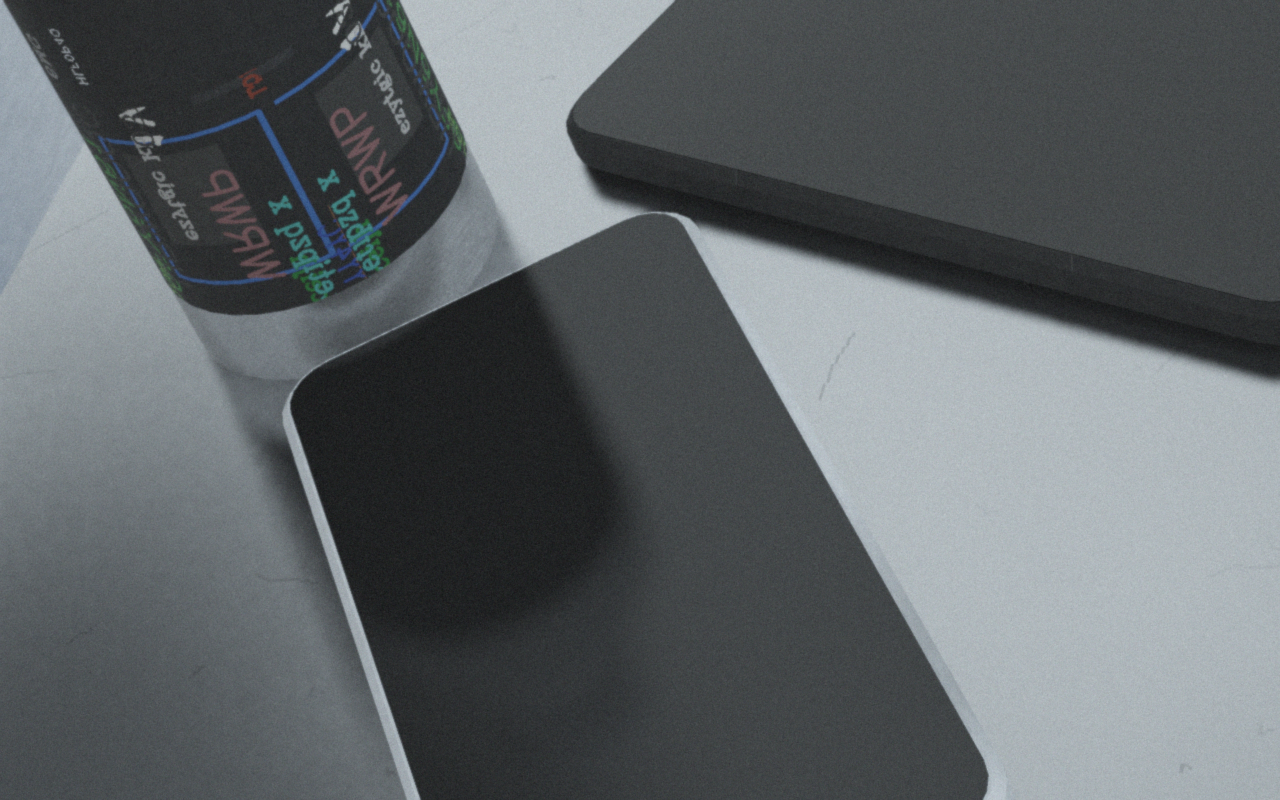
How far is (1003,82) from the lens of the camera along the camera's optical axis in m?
0.496

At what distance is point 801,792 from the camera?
1.309 feet

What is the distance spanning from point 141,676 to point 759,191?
0.126 m

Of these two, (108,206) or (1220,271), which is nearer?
(1220,271)

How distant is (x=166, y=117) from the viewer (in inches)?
18.88

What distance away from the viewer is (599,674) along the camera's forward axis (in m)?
0.428

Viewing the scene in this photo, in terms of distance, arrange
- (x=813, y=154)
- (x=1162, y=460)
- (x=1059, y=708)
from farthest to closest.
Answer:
(x=813, y=154)
(x=1162, y=460)
(x=1059, y=708)

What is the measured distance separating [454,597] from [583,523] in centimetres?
2.2

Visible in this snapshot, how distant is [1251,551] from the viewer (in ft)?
1.360

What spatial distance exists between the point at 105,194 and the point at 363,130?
10.4 centimetres

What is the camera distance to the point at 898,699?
0.405m

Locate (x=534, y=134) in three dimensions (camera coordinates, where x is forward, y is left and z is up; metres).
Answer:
(0.545, 0.019, 0.047)

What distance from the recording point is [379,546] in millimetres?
464

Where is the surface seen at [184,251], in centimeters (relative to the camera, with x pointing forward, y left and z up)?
(50.2, 7.5, 2.4)

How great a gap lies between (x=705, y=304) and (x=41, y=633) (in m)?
0.119

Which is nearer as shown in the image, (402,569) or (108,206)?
(402,569)

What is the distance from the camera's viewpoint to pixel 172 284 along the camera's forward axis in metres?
0.516

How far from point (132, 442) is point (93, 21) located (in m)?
0.082

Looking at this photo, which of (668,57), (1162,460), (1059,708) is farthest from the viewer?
(668,57)

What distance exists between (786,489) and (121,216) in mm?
181

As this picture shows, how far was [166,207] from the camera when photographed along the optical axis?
19.49 inches

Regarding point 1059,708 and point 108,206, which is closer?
point 1059,708

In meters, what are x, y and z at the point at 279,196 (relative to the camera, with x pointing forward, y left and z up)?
(0.490, 0.058, 0.033)
